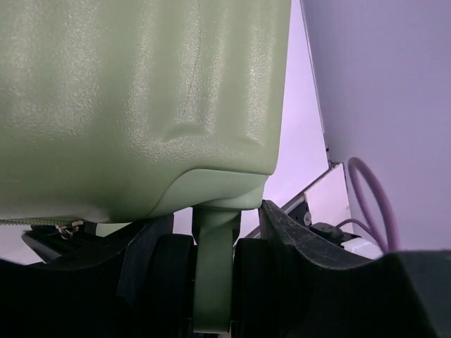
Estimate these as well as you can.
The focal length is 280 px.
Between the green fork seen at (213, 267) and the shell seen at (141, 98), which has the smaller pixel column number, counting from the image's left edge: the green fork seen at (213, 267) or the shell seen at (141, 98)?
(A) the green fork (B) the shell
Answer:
B
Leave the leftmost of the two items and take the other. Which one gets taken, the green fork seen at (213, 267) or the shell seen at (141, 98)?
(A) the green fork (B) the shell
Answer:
A
